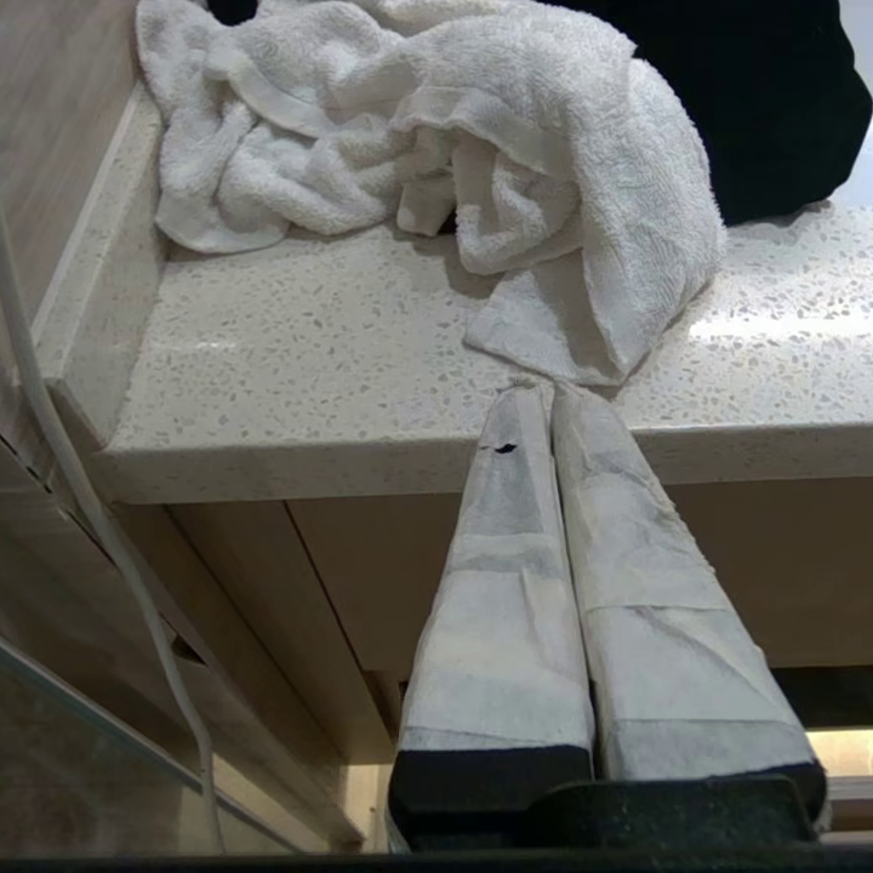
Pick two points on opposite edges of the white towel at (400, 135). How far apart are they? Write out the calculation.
Actual size ≈ 29.0 cm
Edges: (138, 43), (719, 248)
Size in pixels = √((719 - 138)² + (248 - 43)²) = 616 px
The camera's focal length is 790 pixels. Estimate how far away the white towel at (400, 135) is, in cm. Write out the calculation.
Distance from the camera = focal length × actual size / size in pixels = 790 × 29.0 / 616 = 37.2 cm
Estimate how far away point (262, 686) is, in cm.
55.1
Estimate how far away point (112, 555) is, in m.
0.332
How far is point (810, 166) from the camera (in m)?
0.364
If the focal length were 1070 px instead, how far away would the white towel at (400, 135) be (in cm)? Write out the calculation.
Distance from the camera = focal length × actual size / size in pixels = 1070 × 29.0 / 616 = 50.4 cm
